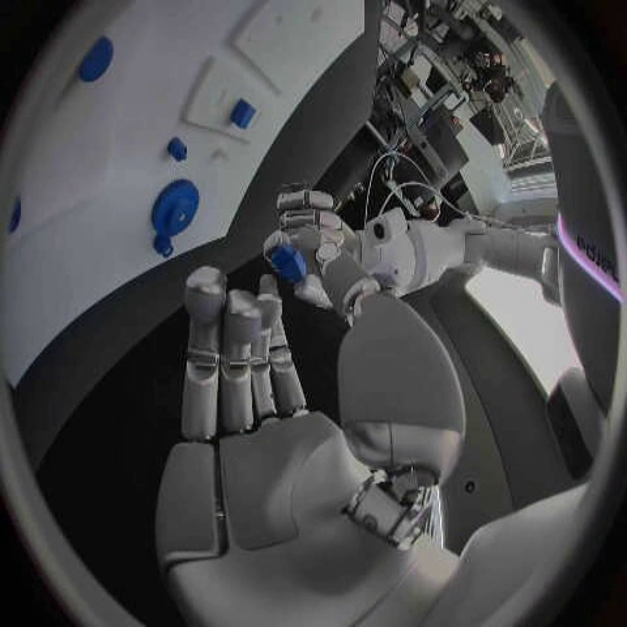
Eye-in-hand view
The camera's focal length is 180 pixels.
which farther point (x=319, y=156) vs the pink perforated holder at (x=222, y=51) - not in the image
